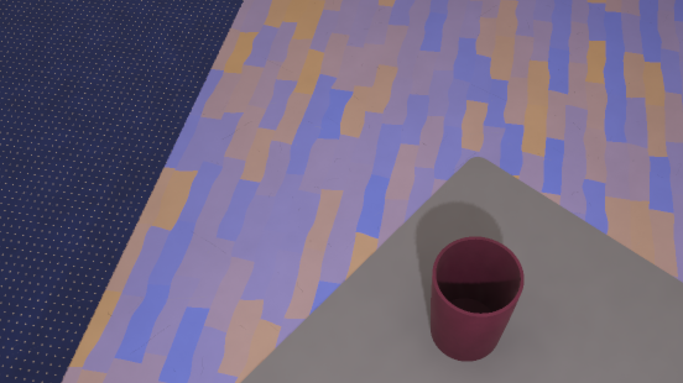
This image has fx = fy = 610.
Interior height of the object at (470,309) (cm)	9 centimeters
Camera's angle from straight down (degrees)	37 deg
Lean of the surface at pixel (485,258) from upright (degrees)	2 deg
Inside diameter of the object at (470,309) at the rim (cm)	6 centimeters
